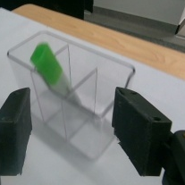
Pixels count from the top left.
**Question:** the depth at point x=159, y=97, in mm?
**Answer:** Estimated at 308 millimetres.

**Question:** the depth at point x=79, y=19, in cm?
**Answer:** Somewhere near 52.2 centimetres.

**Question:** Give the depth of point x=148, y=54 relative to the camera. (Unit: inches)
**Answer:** 16.4 inches from the camera.

